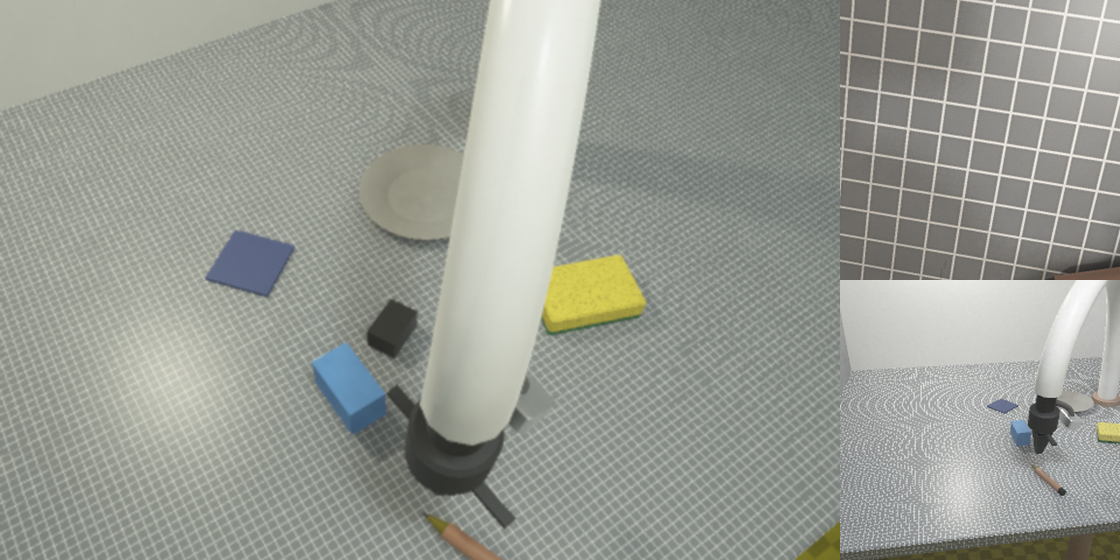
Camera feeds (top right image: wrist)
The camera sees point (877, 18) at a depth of 10.9cm.
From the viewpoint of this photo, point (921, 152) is 11.8cm away.
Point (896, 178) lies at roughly 12.1cm from the camera.
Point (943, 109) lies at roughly 11.5cm from the camera.
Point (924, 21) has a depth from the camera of 10.8cm.
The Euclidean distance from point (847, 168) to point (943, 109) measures 3.2cm.
